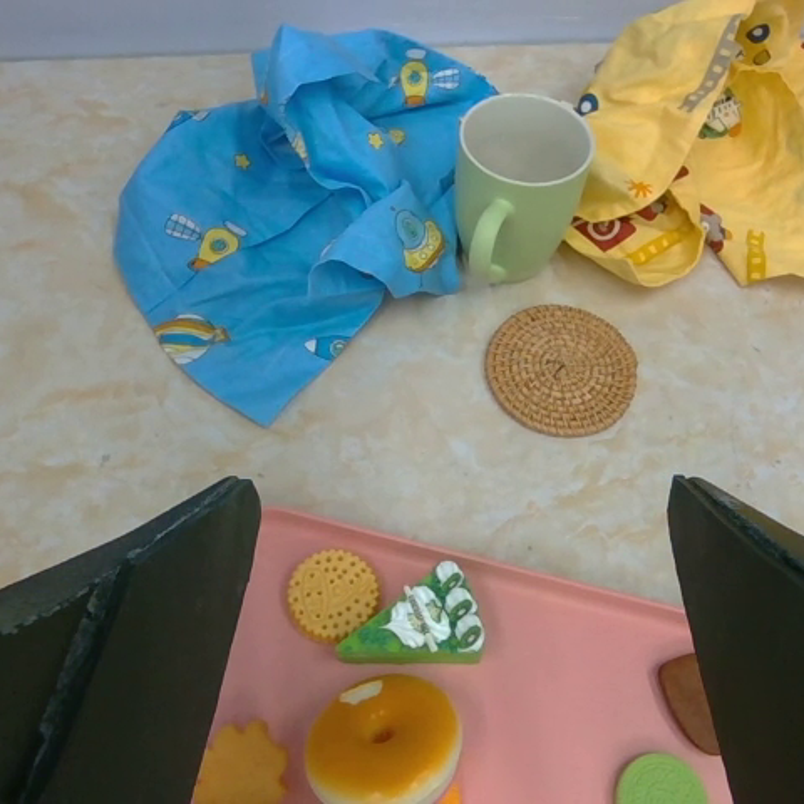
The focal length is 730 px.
1. To bring the green cake slice to the pink tray @ <543, 655>, should the robot move it toward the left or the right side of the image?
right
2. In the camera view, which way is the pink tray @ <543, 655> from the round biscuit: left or right?
right
3. For a robot that picked up the round biscuit, which way would it carry it to reach the woven coaster @ <560, 369>, left or right in the frame?
right
4. Please say whether the woven coaster @ <560, 369> is too wide for gripper fingers that open to 7 cm. Return a boolean.
true
5. If someone dragged the orange donut to the woven coaster @ <560, 369>, would that drag bring the object closer to the camera or farther from it?
farther
6. Which direction on screen, down or up, brings the round biscuit to the woven coaster @ <560, 369>?
up
7. The orange donut is fixed in place; which horizontal direction should the woven coaster @ <560, 369> be shifted to reach it?
left
